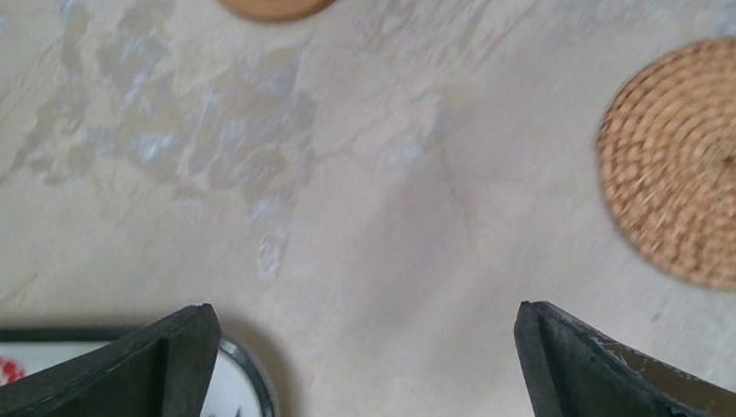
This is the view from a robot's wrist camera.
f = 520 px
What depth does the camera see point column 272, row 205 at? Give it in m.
0.257 meters from the camera.
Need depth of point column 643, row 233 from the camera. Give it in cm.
I'd say 21.3 centimeters.
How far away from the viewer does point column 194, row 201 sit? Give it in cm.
The depth is 26.8 centimeters.
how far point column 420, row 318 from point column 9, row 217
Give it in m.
About 0.233 meters, straight-line.
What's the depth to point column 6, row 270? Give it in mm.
It's roughly 290 millimeters from the lens.
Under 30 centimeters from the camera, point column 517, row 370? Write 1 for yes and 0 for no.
1
